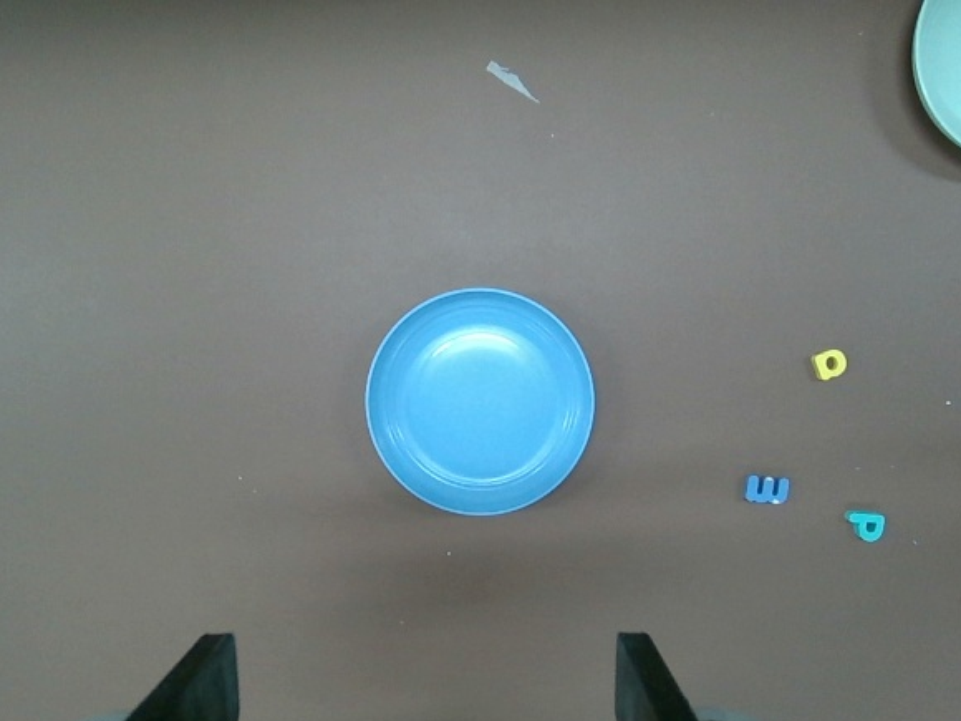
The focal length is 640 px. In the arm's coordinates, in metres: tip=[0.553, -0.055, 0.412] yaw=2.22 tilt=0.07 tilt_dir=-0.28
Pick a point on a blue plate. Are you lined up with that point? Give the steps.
Blue plate: pixel (481, 401)
Spot straight below the gripper: (482, 415)
Error right in the picture ≈ -0.001 m
Error up in the picture ≈ 0.012 m
Picture right, in the arm's axes = (cos(yaw), sin(yaw)) = (cos(2.22), sin(2.22)) = (-0.605, 0.797)
Picture up, in the arm's axes = (-sin(yaw), cos(yaw)) = (-0.797, -0.605)
Move = error right × picture right + error up × picture up = -0.001 × (-0.605, 0.797) + 0.012 × (-0.797, -0.605) = (-0.009, -0.008) m
New position = tip + move = (0.553, -0.055) + (-0.009, -0.008) = (0.544, -0.063) m
Length of the move = √((-0.009)² + (-0.008)²) = 0.012 m
Lined up (within 0.02 m)? 0.012 < 0.02, so yes
